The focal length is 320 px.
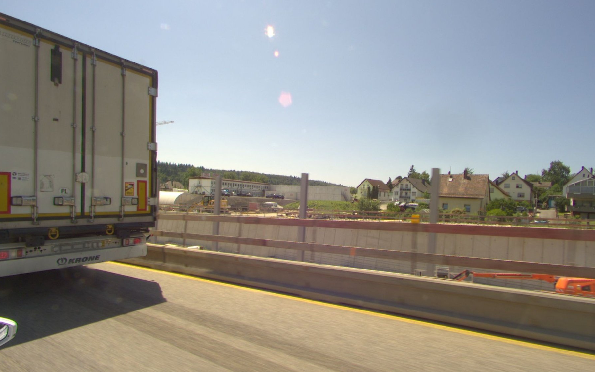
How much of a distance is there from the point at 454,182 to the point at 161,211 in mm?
65022

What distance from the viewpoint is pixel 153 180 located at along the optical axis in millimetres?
6005

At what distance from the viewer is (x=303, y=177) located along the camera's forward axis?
43.1 ft

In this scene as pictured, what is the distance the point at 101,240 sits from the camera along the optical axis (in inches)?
256

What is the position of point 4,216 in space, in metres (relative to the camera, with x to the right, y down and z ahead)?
(-3.74, 0.38, 4.20)

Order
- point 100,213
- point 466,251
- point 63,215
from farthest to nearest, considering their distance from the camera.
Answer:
point 466,251, point 100,213, point 63,215

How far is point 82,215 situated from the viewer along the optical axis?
4.98m

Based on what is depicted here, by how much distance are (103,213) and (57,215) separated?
63 centimetres

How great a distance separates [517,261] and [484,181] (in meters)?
37.3

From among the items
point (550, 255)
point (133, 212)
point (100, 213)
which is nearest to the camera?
point (100, 213)

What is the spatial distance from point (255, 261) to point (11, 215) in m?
30.8

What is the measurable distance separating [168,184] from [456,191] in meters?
62.8

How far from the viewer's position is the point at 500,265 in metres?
26.7

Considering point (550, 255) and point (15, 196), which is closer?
point (15, 196)

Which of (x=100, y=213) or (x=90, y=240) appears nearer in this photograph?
(x=100, y=213)

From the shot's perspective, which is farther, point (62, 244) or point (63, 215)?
point (62, 244)

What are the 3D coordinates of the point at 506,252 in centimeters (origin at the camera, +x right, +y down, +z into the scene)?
(1751, 538, 2675)

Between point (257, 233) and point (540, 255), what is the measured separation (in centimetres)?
2970

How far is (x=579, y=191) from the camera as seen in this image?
6948 cm

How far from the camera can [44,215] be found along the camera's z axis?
4562 mm

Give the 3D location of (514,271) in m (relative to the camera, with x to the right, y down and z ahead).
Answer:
(17.78, 6.76, 26.07)

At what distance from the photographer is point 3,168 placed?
4.28 metres

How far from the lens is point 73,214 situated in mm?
4879
